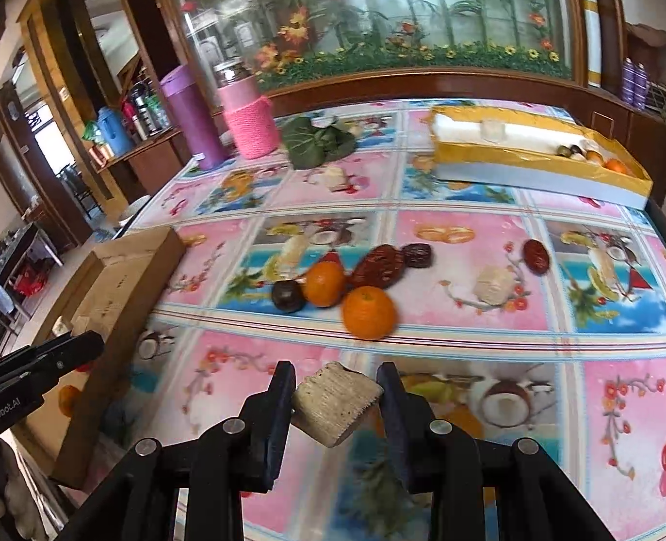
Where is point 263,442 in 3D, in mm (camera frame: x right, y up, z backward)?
(-19, -46, -69)

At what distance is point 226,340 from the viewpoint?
0.221m

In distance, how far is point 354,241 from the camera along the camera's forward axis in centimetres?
26.8

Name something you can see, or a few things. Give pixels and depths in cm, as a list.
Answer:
- yellow-rimmed tray (532, 171): 25.2 cm
- dark round fruit (288, 295): 21.9 cm
- pink knitted jar (248, 120): 43.8 cm
- purple flask (190, 115): 45.3 cm
- pale chunk (493, 286): 17.8 cm

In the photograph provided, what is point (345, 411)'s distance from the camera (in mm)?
94

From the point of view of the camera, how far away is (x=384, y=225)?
0.274 metres

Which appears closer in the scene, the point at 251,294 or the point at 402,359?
the point at 402,359

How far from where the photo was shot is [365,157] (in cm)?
38.9

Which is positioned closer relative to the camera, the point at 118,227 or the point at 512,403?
the point at 512,403

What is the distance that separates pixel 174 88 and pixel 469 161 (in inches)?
19.44

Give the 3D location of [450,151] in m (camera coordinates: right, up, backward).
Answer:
(0.121, 0.125, -0.275)

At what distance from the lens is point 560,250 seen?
8.10 inches

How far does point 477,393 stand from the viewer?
0.492 ft

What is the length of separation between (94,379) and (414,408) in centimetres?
25.2

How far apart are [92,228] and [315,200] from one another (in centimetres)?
408.0

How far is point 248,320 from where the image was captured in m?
0.231

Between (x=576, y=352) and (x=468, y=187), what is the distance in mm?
208
